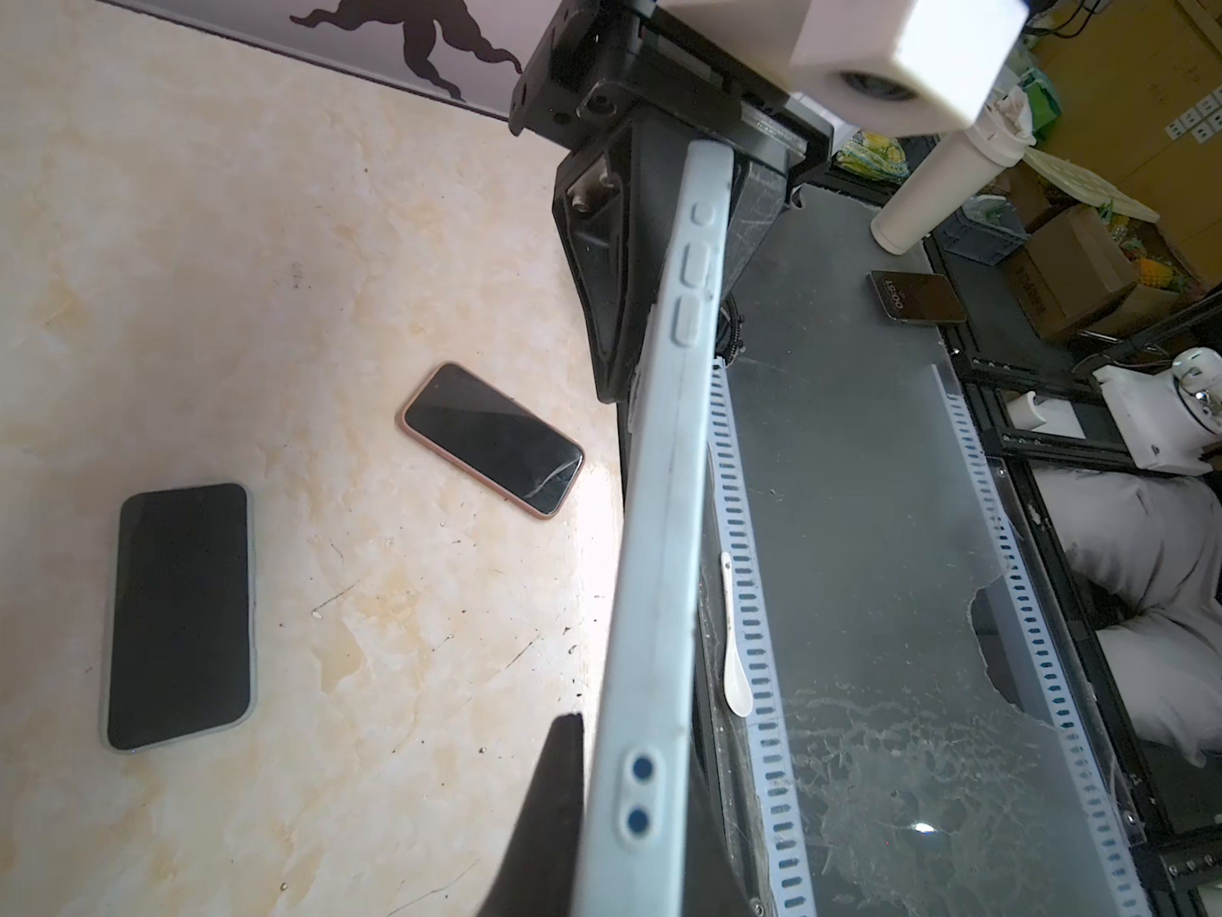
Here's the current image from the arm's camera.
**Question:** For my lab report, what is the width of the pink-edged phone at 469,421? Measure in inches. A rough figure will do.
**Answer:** 3 inches

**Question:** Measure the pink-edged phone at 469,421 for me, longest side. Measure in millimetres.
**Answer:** 150 millimetres

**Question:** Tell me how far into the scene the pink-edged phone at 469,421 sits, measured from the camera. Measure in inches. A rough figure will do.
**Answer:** 18 inches

